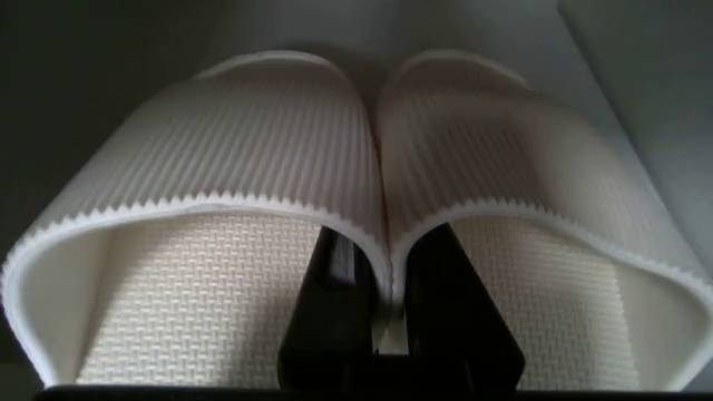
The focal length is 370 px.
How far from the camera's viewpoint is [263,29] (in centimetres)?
27.7

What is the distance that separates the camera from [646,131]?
0.182m

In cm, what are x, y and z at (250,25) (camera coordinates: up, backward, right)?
(13.3, -27.6, -8.1)

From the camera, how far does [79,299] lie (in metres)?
0.138

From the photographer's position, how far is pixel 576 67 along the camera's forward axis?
24.3cm

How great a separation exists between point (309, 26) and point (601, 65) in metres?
0.202

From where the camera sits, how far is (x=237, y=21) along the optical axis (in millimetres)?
274

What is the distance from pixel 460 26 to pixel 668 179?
0.597 ft

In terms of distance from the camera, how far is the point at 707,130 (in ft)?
0.495

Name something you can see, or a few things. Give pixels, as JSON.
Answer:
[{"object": "white slippers", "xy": [224, 167]}]

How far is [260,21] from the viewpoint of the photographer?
0.906ft

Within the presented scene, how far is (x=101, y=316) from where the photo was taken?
0.137 meters

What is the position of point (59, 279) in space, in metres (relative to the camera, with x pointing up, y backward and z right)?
(-0.028, -0.126, -0.104)
